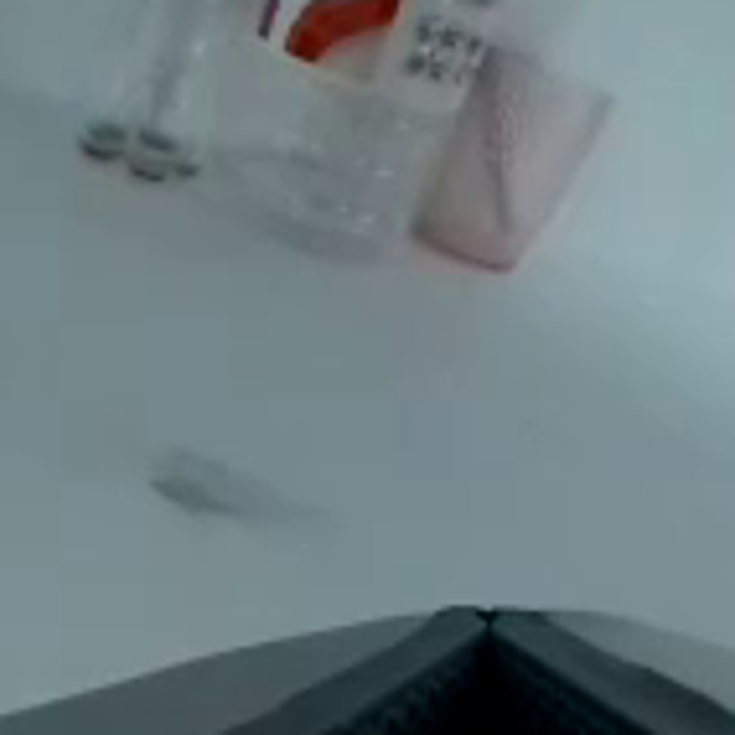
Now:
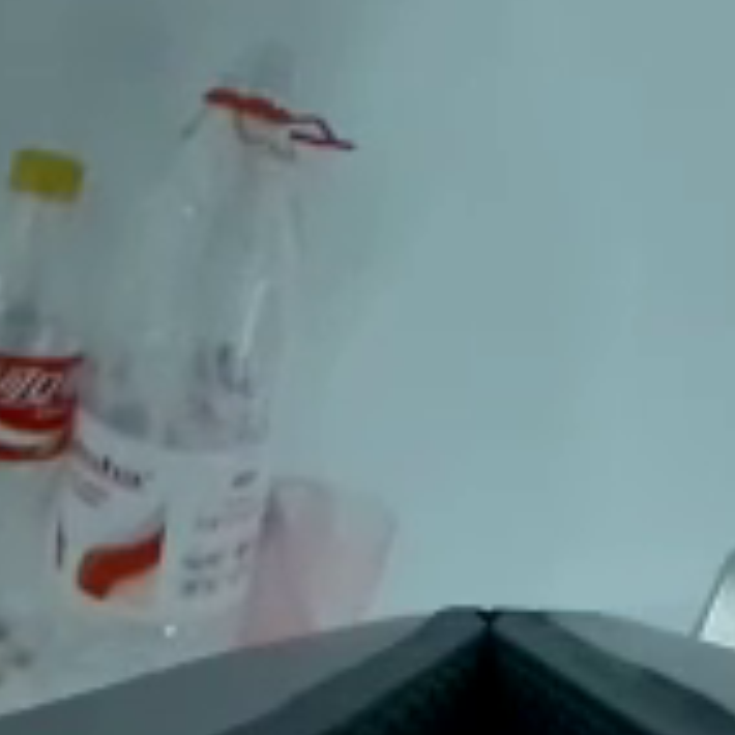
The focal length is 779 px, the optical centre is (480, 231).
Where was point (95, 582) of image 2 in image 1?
[310, 43]
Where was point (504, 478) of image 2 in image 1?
[710, 110]
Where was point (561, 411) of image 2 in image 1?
out of view
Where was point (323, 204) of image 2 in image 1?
out of view
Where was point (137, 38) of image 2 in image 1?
out of view
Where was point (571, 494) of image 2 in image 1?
out of view
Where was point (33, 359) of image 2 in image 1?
out of view
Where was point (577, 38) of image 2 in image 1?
out of view
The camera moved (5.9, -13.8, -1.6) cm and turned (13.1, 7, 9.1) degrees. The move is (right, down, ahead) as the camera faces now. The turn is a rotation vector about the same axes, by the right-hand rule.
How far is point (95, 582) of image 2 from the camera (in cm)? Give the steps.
Same point in image 1: (310, 43)
Lens distortion: too large to triangulate
Depth by eye: about 29.0 cm
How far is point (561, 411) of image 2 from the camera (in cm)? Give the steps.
Same point in image 1: out of view, so can't triangulate
Depth by eye: about 48.6 cm
